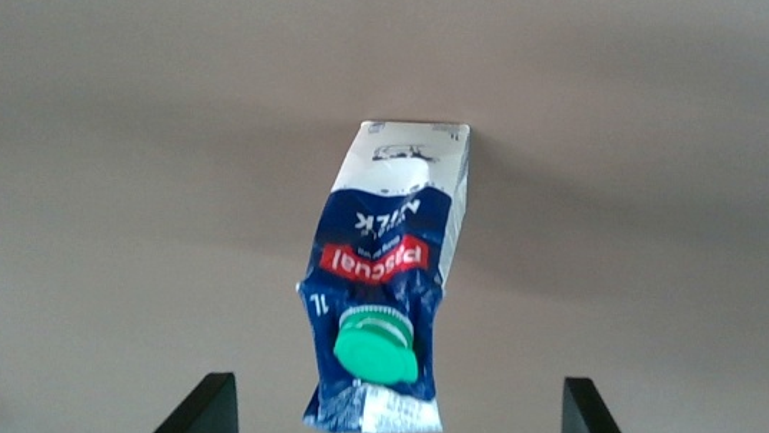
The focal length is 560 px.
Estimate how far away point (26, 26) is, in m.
0.370
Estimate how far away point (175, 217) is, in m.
0.432
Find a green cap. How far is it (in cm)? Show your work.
Pixel: (373, 350)
Endpoints: (335, 344), (411, 344)
Span in the image = 411 - 335 = 76 px
Physical span ≈ 3.0 cm
Distance = focal length * physical span / span in the image = 560 * 3.0 / 76 = 22.1 cm
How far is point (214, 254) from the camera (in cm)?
44.6
